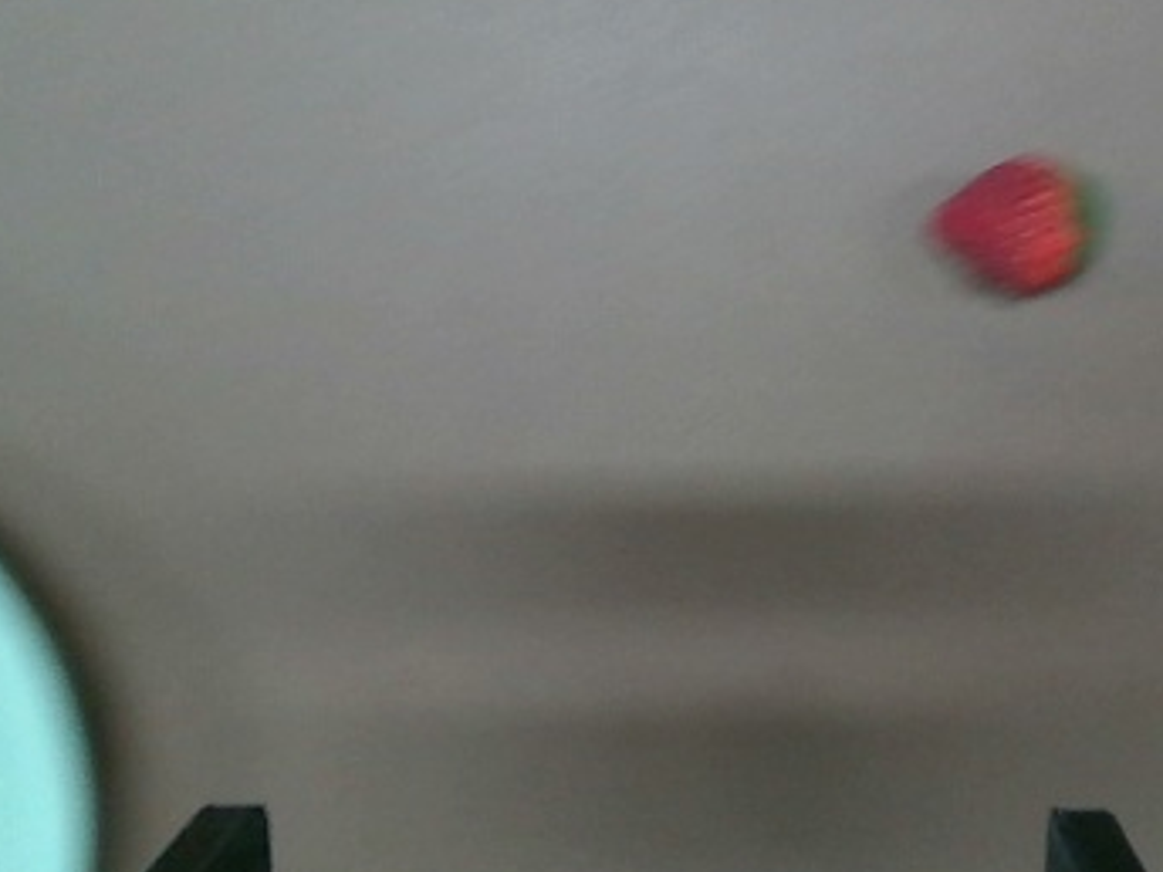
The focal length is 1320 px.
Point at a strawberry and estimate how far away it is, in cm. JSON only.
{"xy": [1015, 224], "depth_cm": 30.6}
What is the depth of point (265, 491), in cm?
32.6
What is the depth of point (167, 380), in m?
0.324
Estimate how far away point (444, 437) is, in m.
0.327
